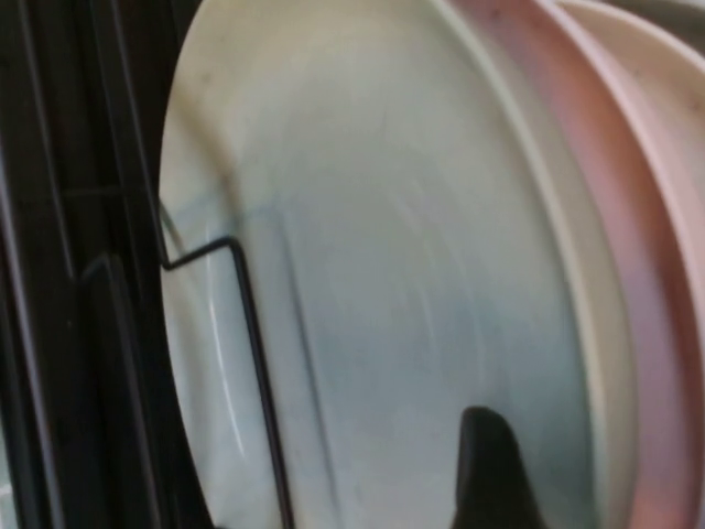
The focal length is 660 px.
Does the point at (510, 499) or the point at (469, 427) sit farther from the camera? The point at (469, 427)
The point at (469, 427) from the point at (510, 499), distance? [centimeters] No need to be exact. Say it as you would aloud. Two centimetres
What's the camera's distance to the point at (484, 477)? [centimeters] No need to be exact. Say it as you would aloud. Nine centimetres
What depth does the camera see the point at (483, 449) at? [centimeters] No need to be exact. Say it as you would aloud. Ten centimetres
